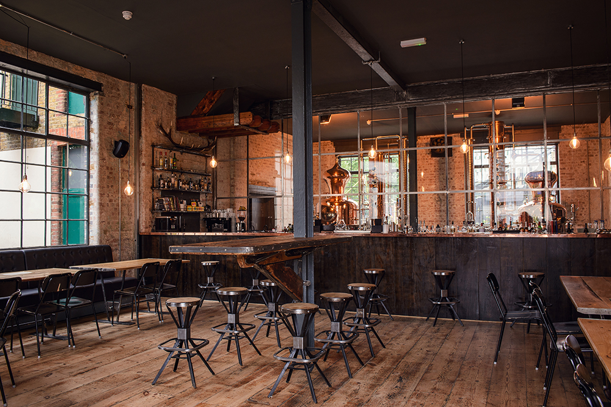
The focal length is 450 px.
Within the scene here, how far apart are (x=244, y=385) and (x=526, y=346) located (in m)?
3.20

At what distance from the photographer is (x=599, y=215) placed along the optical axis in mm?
8969

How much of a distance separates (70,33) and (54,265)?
11.1ft

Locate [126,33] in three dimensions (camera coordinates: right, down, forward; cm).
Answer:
(-254, -243, 635)

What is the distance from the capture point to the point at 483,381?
152 inches

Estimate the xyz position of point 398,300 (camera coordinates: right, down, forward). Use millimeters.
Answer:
(1366, 1433, 6578)

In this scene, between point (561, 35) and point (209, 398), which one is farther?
point (561, 35)

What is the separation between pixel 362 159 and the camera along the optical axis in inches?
427

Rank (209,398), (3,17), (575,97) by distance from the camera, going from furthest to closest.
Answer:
(575,97), (3,17), (209,398)

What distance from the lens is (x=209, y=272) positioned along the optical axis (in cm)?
784

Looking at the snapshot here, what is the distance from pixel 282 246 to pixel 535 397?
2.32 m

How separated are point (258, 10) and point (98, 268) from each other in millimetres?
3877

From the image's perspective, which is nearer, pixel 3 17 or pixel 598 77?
pixel 3 17

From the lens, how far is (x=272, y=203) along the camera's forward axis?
449 inches

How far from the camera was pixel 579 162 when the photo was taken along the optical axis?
1047 centimetres

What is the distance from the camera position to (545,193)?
28.5 ft

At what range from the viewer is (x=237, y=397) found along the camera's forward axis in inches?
139

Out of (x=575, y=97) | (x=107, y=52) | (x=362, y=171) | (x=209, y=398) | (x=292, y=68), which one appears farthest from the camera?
(x=362, y=171)

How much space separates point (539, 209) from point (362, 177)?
4.04m

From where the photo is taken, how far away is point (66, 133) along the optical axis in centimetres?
747

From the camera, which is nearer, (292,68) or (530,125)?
(292,68)

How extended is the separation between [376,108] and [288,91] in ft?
6.22

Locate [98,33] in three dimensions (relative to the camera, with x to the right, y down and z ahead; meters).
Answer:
(-2.94, -2.41, 6.31)
